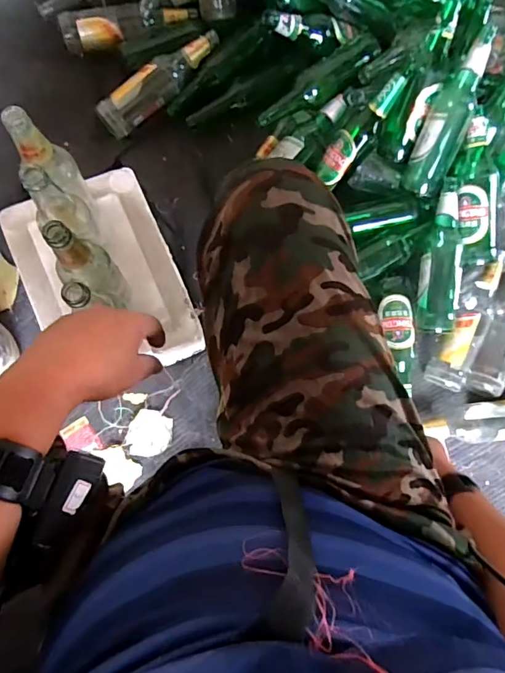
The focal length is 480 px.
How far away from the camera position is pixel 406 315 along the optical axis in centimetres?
84.8

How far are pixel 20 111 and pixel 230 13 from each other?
589 millimetres

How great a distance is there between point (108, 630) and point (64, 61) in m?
1.018

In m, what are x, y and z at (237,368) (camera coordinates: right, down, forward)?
(-0.015, 0.032, 0.472)

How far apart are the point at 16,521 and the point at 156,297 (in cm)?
45.4

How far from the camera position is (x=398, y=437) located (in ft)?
1.418

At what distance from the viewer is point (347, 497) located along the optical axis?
0.390 m

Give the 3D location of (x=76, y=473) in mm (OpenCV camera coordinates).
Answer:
(-135, 105, 364)

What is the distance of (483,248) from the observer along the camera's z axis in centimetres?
83.6

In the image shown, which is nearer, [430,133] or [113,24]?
[430,133]

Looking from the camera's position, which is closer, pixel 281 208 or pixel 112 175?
pixel 281 208

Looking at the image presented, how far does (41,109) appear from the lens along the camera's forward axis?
0.904m

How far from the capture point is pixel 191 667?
22.9 cm

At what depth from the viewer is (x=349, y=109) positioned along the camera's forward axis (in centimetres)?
82.8

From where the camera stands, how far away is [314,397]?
423 millimetres

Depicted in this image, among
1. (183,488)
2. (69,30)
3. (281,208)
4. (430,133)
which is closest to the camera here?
(183,488)

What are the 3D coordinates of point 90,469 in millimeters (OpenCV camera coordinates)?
(-127, 104, 373)

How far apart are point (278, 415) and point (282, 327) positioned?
8.2cm

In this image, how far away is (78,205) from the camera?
62.5 centimetres

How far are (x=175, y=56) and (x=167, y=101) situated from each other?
0.076m

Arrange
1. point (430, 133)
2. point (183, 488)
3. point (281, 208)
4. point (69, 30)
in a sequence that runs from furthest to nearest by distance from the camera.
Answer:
1. point (69, 30)
2. point (430, 133)
3. point (281, 208)
4. point (183, 488)

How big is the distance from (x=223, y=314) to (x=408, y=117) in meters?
0.575
